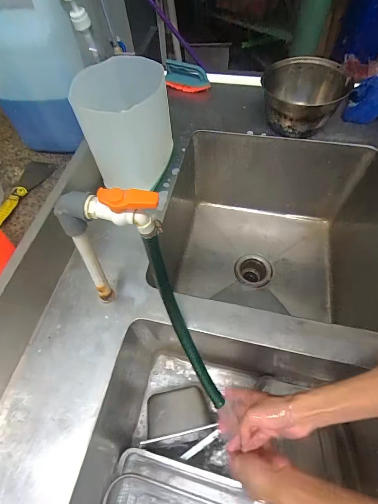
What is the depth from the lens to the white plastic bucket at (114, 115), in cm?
54.9
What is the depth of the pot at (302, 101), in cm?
67.1
